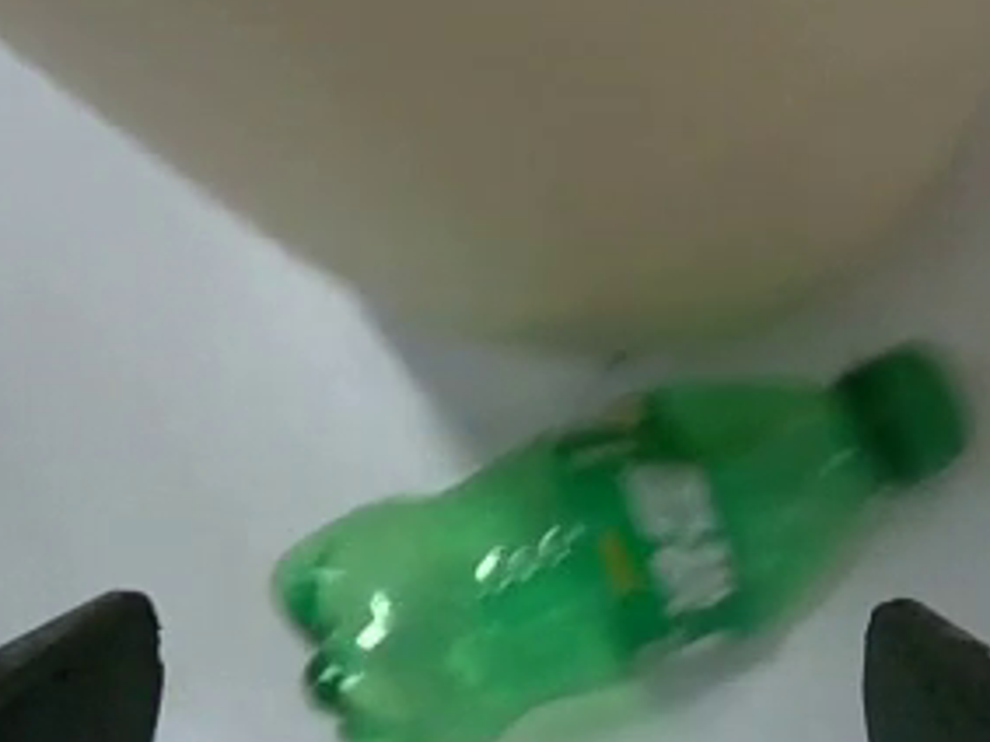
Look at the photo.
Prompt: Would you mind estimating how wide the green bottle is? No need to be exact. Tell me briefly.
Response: To grasp the green bottle, the gripper must open about 5 centimeters.

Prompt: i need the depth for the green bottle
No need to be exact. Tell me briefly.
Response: The green bottle appears at a camera distance of 28 centimeters.

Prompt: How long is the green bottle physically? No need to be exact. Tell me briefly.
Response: In real life, the green bottle is about 16 centimeters long.

